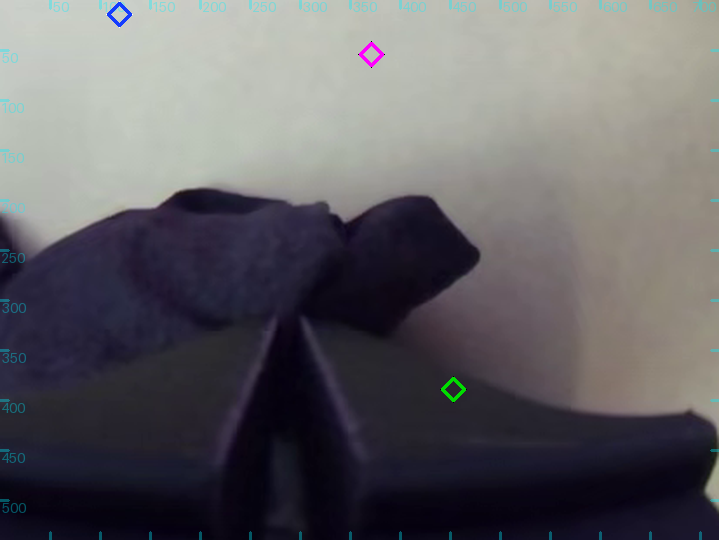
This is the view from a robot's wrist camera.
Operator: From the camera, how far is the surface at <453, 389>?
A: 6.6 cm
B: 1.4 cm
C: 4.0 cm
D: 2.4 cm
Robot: A
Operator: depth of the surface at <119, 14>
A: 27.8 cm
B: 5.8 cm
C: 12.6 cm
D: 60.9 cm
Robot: A
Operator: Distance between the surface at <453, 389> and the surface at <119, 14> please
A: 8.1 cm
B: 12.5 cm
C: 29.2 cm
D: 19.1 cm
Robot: C
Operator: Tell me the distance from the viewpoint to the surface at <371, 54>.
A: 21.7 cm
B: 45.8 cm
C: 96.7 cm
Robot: A
